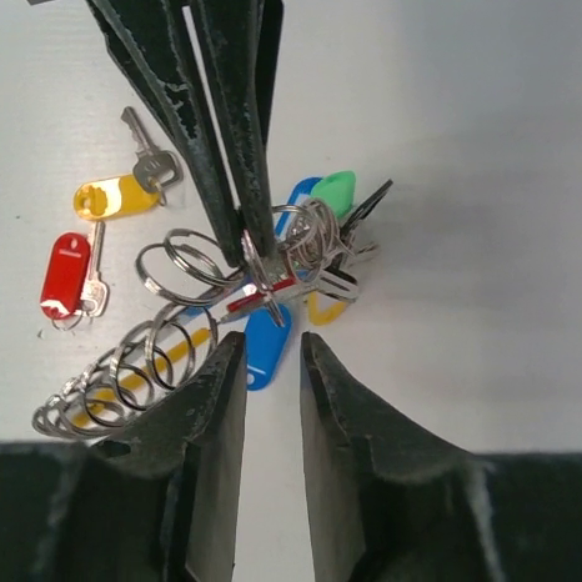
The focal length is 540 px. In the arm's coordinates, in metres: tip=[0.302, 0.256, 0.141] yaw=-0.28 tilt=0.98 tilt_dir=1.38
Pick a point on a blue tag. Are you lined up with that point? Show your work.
Blue tag: pixel (264, 335)
Spot straight below the gripper: (309, 335)
Offset right in the picture ≈ -0.023 m
Offset up in the picture ≈ 0.000 m
Picture right, in the arm's axes = (cos(yaw), sin(yaw)) = (cos(-0.28), sin(-0.28)) = (0.961, -0.276)
Picture up, in the arm's axes = (-sin(yaw), cos(yaw)) = (0.276, 0.961)
Move = offset right · picture right + offset up · picture up = -0.023 · (0.961, -0.276) + 0.000 · (0.276, 0.961) = (-0.022, 0.006) m
New position = tip + move = (0.302, 0.256) + (-0.022, 0.006) = (0.280, 0.262) m
Distance to move = √((-0.022)² + 0.006²) = 0.023 m
Lined up (within 0.02 m)? 0.023 ≥ 0.02, so no
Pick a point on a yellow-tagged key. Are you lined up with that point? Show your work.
Yellow-tagged key: pixel (109, 197)
Spot straight below the gripper: (309, 335)
Offset right in the picture ≈ -0.109 m
Offset up in the picture ≈ 0.076 m
Picture right, in the arm's axes = (cos(yaw), sin(yaw)) = (cos(-0.28), sin(-0.28)) = (0.961, -0.276)
Picture up, in the arm's axes = (-sin(yaw), cos(yaw)) = (0.276, 0.961)
Move = offset right · picture right + offset up · picture up = -0.109 · (0.961, -0.276) + 0.076 · (0.276, 0.961) = (-0.084, 0.103) m
New position = tip + move = (0.302, 0.256) + (-0.084, 0.103) = (0.218, 0.359) m
Distance to move = √((-0.084)² + 0.103²) = 0.133 m
Lined up (within 0.02 m)? 0.133 ≥ 0.02, so no
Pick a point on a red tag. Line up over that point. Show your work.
Red tag: pixel (69, 257)
Spot straight below the gripper: (309, 335)
Offset right in the picture ≈ -0.131 m
Offset up in the picture ≈ 0.042 m
Picture right, in the arm's axes = (cos(yaw), sin(yaw)) = (cos(-0.28), sin(-0.28)) = (0.961, -0.276)
Picture up, in the arm's axes = (-sin(yaw), cos(yaw)) = (0.276, 0.961)
Move = offset right · picture right + offset up · picture up = -0.131 · (0.961, -0.276) + 0.042 · (0.276, 0.961) = (-0.114, 0.077) m
New position = tip + move = (0.302, 0.256) + (-0.114, 0.077) = (0.188, 0.333) m
Distance to move = √((-0.114)² + 0.077²) = 0.138 m
Lined up already (within 0.02 m)? 0.138 ≥ 0.02, so no
